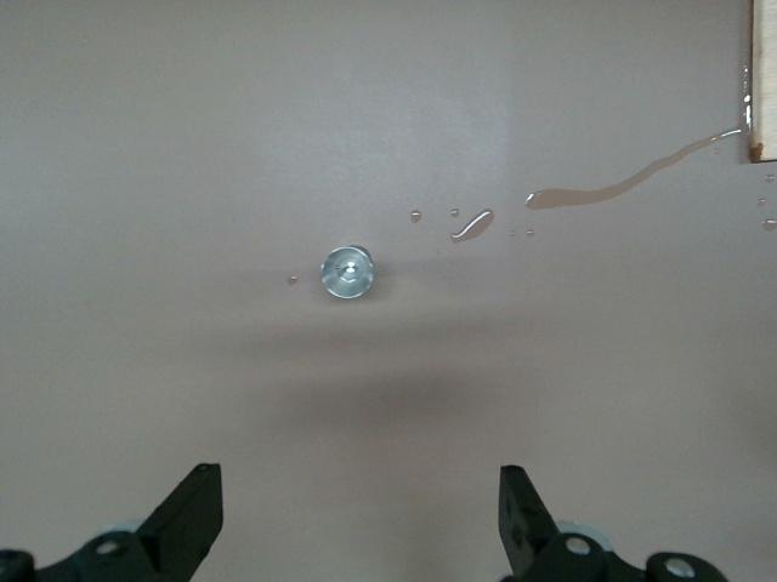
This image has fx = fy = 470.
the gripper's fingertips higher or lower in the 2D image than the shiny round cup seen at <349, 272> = lower
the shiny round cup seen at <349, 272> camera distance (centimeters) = 54.6
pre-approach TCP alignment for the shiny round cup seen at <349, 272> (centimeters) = left 4.1 / up 5.7
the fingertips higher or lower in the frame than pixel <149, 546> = higher
